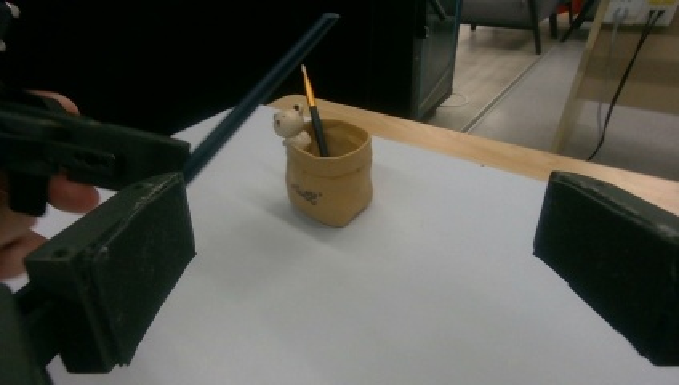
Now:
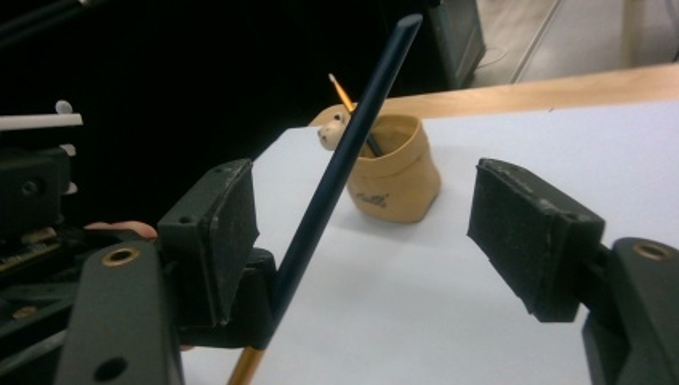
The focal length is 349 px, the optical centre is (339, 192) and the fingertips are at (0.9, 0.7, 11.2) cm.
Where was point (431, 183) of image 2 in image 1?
[363, 196]
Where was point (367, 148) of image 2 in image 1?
[315, 146]
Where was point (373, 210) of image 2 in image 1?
[303, 205]
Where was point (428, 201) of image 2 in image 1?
[355, 211]
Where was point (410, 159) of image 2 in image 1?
[351, 168]
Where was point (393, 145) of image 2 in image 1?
[339, 150]
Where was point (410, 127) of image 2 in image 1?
[360, 139]
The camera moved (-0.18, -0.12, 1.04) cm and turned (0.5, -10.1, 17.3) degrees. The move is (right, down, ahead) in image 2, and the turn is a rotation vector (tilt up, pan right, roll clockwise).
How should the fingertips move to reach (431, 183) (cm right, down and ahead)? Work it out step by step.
Same point in image 1: (363, 196)
Lens distortion: small
With the camera's turn undone = (363, 196) rotated by (-0.5, 10.1, -17.3) degrees = (426, 182)
Shift in x = 426 - 431 = -5 px, too small to triangulate
Depth ≈ 30.1 cm
Right of the camera = (x - centre x) × depth / focal length = (431 - 339) × 30.1 / 349 = 7.9 cm
Down from the camera = (y - centre y) × depth / focal length = (183 - 192) × 30.1 / 349 = -0.8 cm
Offset = (right, down, depth) - fingertips = (7.9, -0.8, 30.1) - (0.9, 0.7, 11.2) = (7.0, -1.5, 18.9) cm
Would the fingertips close on that exact spot? no
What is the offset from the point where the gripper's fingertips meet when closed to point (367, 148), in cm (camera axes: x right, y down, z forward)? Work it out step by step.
Same point in image 1: (315, 146)
Lens distortion: small
With the camera's turn undone = (315, 146) rotated by (-0.5, 10.1, -17.3) degrees = (364, 149)
Shift in x = 364 - 367 = -3 px, too small to triangulate
Depth ≈ 31.4 cm
Right of the camera = (x - centre x) × depth / focal length = (367 - 339) × 31.4 / 349 = 2.5 cm
Down from the camera = (y - centre y) × depth / focal length = (148 - 192) × 31.4 / 349 = -4.0 cm
Offset = (right, down, depth) - fingertips = (2.5, -4.0, 31.4) - (0.9, 0.7, 11.2) = (1.6, -4.7, 20.2) cm
Would the fingertips close on that exact spot? no
